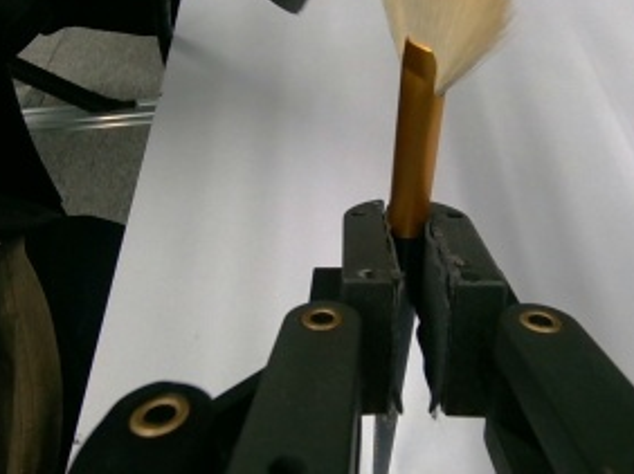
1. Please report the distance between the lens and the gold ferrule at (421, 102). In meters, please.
0.082 m
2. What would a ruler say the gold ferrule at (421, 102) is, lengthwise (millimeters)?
35 mm
